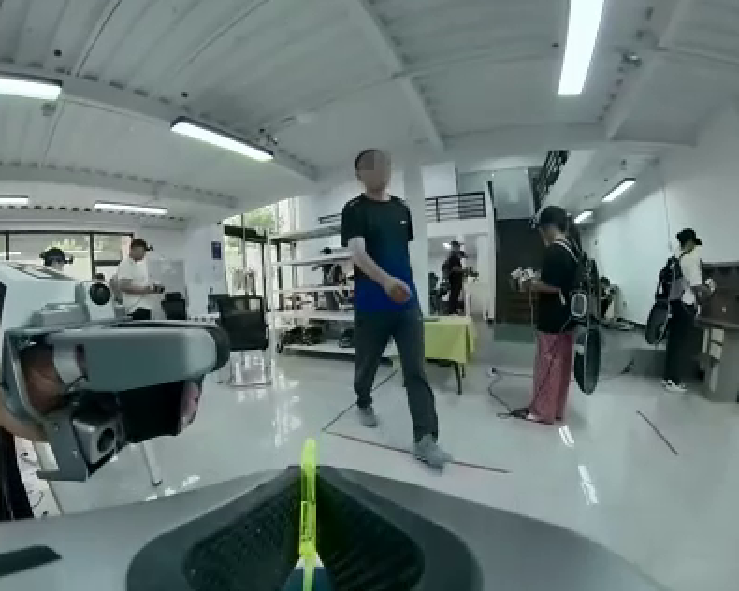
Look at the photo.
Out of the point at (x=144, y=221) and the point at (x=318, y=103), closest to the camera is the point at (x=318, y=103).
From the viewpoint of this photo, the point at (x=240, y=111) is 8 ft away.
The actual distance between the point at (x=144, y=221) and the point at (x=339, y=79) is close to 16 ft.
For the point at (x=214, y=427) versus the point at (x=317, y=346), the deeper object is the point at (x=317, y=346).
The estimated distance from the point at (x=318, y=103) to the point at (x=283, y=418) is 10 ft.
